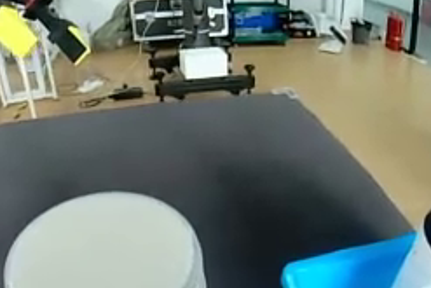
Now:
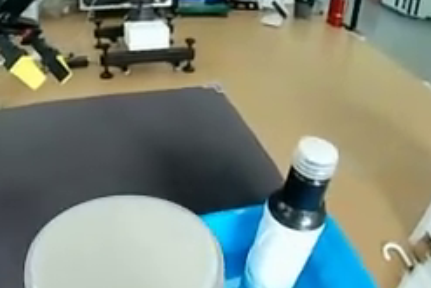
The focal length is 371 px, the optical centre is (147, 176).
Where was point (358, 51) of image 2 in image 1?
[419, 74]
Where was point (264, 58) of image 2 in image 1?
[326, 85]
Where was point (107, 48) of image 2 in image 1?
[162, 77]
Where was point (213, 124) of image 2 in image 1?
[288, 133]
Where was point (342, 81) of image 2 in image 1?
[408, 105]
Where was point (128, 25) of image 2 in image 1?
[183, 53]
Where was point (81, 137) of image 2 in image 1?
[112, 149]
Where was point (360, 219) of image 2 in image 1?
out of view
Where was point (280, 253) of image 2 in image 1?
out of view
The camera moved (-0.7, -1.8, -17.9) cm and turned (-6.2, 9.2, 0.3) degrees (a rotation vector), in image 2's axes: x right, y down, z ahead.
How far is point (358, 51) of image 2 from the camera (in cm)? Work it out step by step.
In image 1: (419, 74)
Lens distortion: too large to triangulate
Depth by eye ≈ 310.3 cm
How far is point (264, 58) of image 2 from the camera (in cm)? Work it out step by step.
In image 1: (326, 85)
Lens distortion: too large to triangulate
Depth by eye ≈ 281.8 cm
